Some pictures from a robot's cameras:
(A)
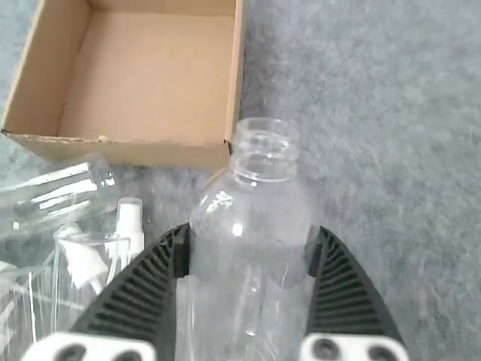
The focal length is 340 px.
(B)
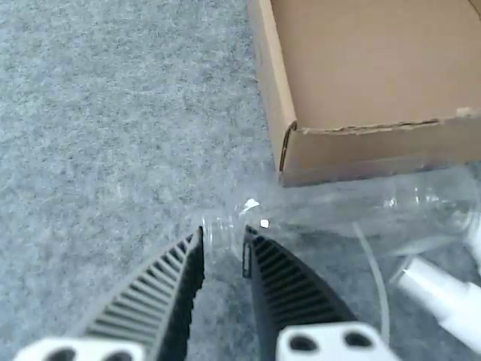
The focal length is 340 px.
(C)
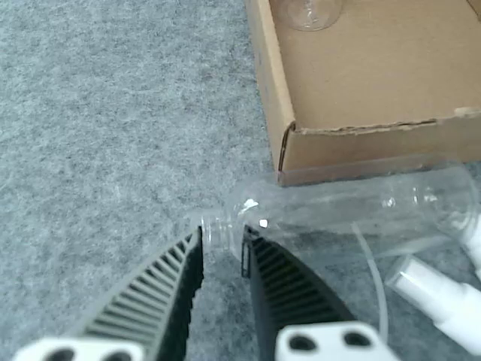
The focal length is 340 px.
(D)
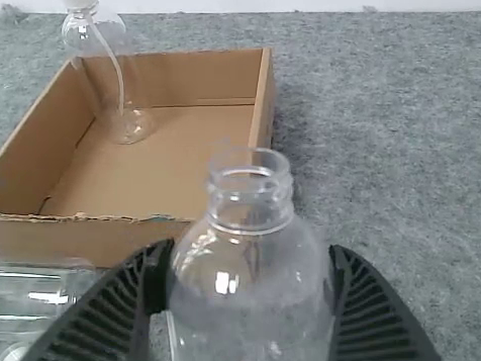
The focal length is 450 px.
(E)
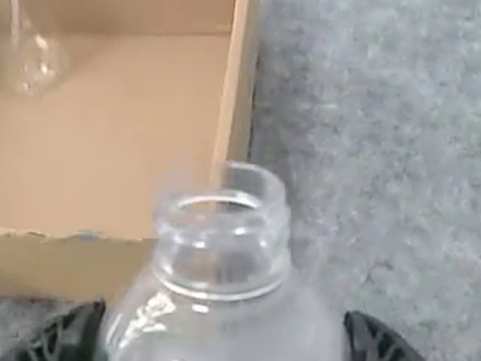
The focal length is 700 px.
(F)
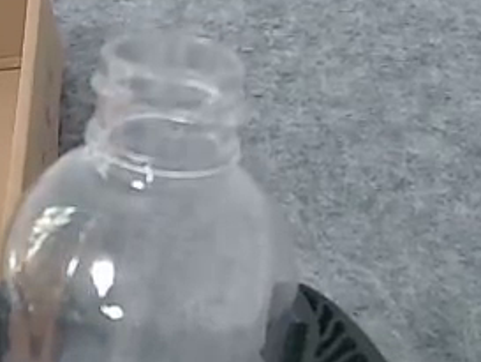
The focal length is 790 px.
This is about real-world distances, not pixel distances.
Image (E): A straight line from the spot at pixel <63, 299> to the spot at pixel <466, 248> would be 15.7 centimetres long.
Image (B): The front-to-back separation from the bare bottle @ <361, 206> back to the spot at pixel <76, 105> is 6.5 centimetres.
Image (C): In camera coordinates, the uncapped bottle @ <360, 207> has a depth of 14.6 centimetres.
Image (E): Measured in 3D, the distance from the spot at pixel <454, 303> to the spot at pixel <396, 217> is 4.2 centimetres.
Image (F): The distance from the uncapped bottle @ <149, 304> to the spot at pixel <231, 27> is 26.0 centimetres.
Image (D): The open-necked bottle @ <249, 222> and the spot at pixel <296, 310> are 2.4 centimetres apart.
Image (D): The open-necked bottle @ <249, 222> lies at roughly 11.2 centimetres from the camera.
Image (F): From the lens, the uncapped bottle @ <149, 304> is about 11.9 centimetres away.
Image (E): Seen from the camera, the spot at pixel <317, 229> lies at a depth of 28.2 centimetres.
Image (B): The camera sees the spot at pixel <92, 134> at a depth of 20.6 centimetres.
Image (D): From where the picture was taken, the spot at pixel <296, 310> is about 11.1 centimetres away.
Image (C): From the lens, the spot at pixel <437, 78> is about 20.8 centimetres away.
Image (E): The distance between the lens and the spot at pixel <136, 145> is 33.0 centimetres.
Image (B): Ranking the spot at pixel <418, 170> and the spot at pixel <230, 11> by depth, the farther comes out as the spot at pixel <230, 11>.
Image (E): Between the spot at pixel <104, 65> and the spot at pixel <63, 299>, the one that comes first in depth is the spot at pixel <63, 299>.
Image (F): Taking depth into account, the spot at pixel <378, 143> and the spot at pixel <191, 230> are 20.1 centimetres apart.
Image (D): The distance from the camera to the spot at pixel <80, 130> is 34.8 centimetres.
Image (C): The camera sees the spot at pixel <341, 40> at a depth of 22.2 centimetres.
